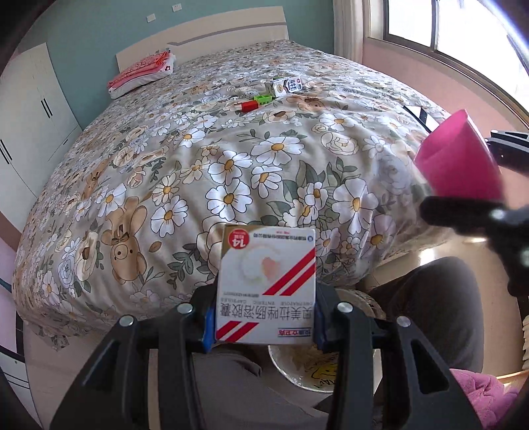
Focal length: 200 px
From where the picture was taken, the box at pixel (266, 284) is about 0.08 m away.
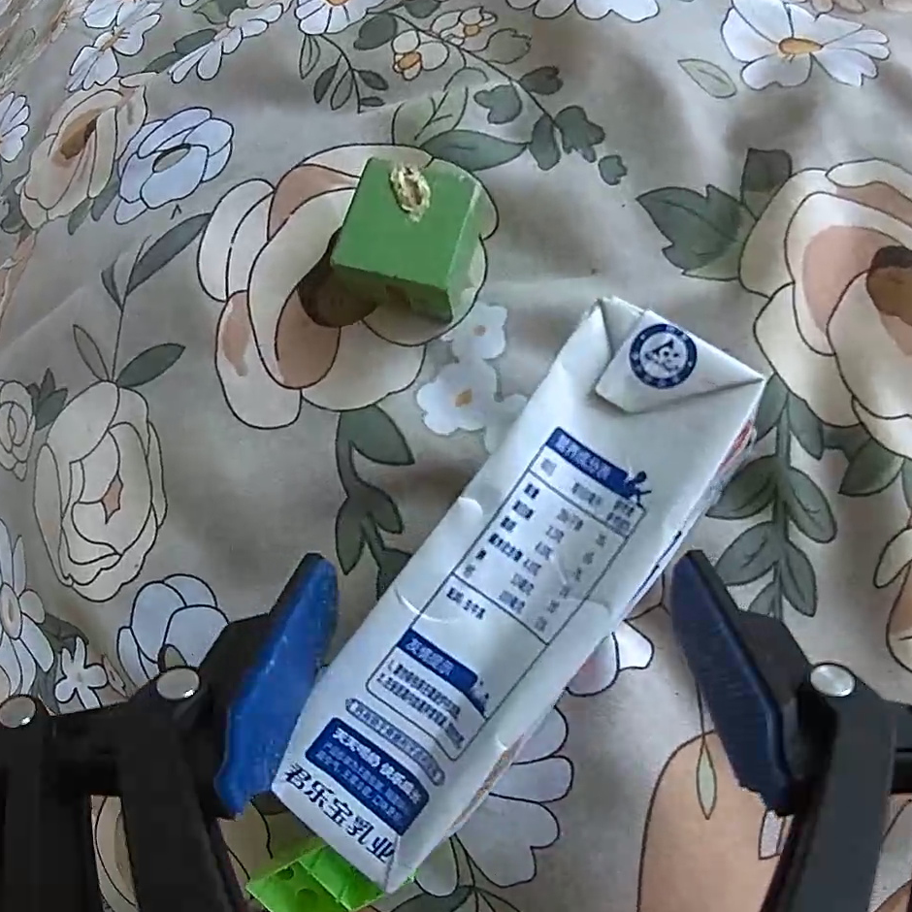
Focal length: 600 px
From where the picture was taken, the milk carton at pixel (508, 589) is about 0.10 m away.
